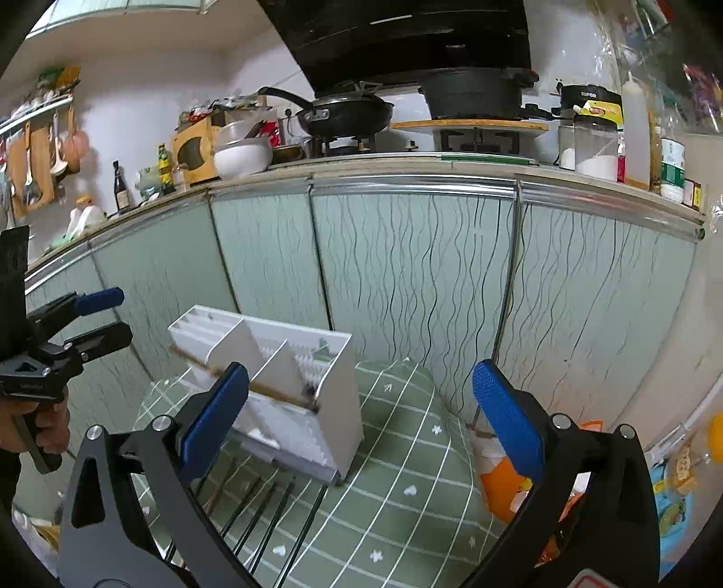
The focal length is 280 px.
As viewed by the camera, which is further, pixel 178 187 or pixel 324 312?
pixel 178 187

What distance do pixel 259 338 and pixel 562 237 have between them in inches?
19.60

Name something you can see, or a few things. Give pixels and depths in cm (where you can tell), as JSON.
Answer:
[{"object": "white slotted utensil caddy", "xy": [344, 398], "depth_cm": 26.1}, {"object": "wooden chopstick", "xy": [276, 392], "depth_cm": 23.3}, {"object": "green checked cloth", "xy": [407, 457], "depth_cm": 31.5}, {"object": "orange bag", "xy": [502, 489]}]

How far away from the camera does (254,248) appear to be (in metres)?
0.80

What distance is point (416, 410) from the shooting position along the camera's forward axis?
38.4 cm

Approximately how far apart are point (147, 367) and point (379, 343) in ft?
2.47

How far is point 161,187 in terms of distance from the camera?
101.1cm

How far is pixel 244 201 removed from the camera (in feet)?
2.41

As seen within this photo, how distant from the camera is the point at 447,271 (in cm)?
54.1

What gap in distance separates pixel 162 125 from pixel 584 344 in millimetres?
1820

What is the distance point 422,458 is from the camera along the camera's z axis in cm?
31.1

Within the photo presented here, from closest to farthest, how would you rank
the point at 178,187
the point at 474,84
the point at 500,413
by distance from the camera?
the point at 500,413 < the point at 474,84 < the point at 178,187

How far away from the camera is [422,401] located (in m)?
0.40

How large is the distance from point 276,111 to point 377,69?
595mm

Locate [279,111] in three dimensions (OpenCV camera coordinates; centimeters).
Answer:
(-39.8, -89.7, 115.4)

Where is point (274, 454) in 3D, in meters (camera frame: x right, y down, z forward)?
(-0.105, 0.206, 0.291)

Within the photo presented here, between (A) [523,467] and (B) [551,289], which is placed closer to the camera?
(A) [523,467]

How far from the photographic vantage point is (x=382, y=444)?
0.34 metres
